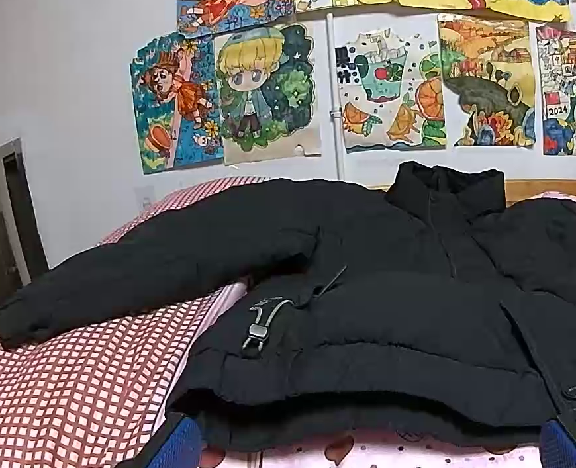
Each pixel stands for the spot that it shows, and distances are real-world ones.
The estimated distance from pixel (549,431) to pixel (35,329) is 42.3 centimetres.
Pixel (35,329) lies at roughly 34.8 centimetres from the camera.
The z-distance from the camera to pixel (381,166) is 101.8 centimetres.
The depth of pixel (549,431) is 8.2 centimetres.
